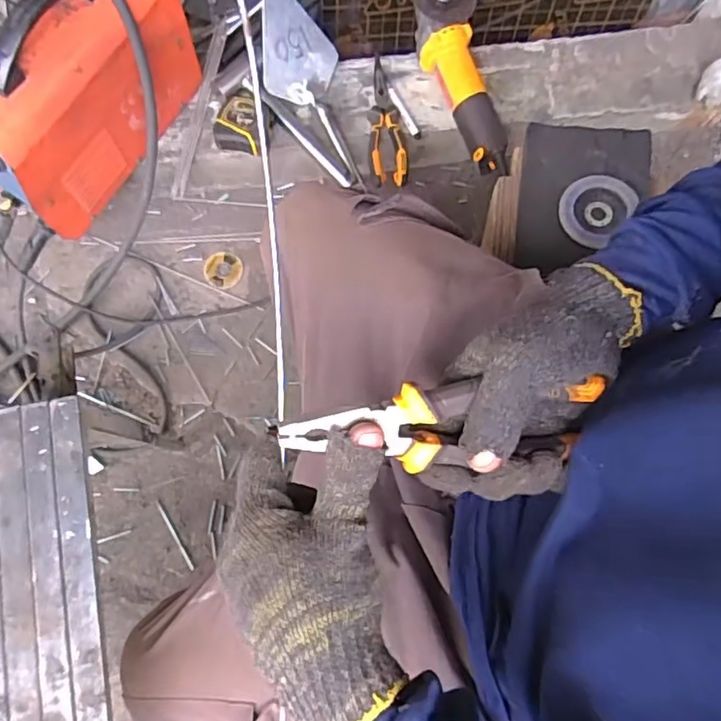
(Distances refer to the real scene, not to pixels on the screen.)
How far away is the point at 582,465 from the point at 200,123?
0.788m

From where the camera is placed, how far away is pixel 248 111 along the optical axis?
84.3cm

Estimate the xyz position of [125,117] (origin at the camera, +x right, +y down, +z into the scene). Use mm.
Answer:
(-319, -329, 779)

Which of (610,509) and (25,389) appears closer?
(610,509)

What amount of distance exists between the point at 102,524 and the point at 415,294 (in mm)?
610

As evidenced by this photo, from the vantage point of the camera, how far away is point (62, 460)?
474 millimetres

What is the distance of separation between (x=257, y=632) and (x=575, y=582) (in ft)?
0.572

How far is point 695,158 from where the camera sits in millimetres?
1016

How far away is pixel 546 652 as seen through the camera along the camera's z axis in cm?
35.6

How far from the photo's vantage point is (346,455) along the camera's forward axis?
31.2 centimetres

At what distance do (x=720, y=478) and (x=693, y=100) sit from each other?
921 millimetres

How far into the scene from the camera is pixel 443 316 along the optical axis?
1.677ft

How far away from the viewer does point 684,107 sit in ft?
3.125

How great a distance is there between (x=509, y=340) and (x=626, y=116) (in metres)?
0.796

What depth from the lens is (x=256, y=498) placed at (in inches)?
12.25

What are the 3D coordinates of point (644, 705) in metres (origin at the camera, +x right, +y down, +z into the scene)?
(0.123, 0.151, 0.259)

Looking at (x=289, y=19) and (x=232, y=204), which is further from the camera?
(x=232, y=204)

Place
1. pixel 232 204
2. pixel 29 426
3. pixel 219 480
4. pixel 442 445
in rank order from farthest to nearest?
pixel 232 204
pixel 219 480
pixel 29 426
pixel 442 445

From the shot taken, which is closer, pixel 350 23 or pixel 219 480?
pixel 219 480

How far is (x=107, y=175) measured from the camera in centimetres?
81.0

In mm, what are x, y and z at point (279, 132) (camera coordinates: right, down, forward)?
(-123, -345, 883)

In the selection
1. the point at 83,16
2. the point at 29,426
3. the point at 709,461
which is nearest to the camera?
the point at 709,461

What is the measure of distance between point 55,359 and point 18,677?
0.325 meters
